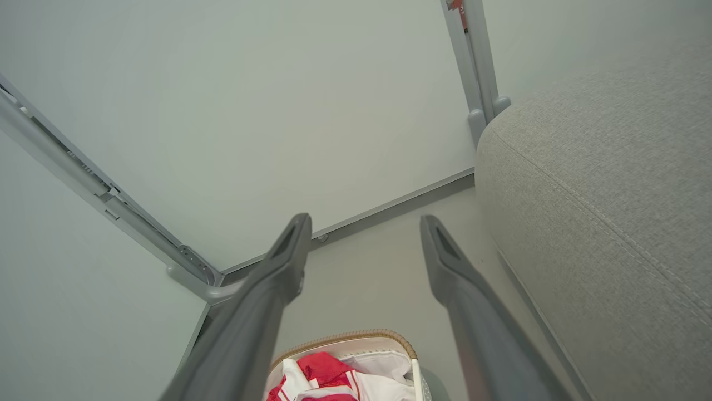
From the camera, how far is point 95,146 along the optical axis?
27.50 inches

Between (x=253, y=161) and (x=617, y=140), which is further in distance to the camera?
(x=253, y=161)

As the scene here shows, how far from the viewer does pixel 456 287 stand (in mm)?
78

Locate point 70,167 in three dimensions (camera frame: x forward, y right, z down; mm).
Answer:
(647, -707, -78)

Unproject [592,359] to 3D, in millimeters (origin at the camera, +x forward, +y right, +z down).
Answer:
(267, 241, 164)

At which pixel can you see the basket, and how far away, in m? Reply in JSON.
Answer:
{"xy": [345, 336], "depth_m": 0.468}

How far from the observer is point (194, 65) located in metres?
0.610

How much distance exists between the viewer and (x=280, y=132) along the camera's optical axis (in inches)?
27.74

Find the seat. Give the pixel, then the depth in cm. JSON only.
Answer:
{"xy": [606, 183], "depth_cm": 24.5}

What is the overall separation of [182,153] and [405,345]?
711mm

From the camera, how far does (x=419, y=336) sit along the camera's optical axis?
22.14 inches

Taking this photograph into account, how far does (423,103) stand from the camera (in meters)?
0.678

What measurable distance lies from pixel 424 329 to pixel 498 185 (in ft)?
1.142

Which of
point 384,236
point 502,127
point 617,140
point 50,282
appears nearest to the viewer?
point 617,140

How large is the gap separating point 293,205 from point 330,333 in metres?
0.371

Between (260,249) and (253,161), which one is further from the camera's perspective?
(260,249)

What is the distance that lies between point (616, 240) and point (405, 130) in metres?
0.544

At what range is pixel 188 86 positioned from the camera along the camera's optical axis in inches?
24.92

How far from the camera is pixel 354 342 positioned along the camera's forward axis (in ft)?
1.544

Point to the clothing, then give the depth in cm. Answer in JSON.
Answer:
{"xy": [322, 370], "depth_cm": 46.4}
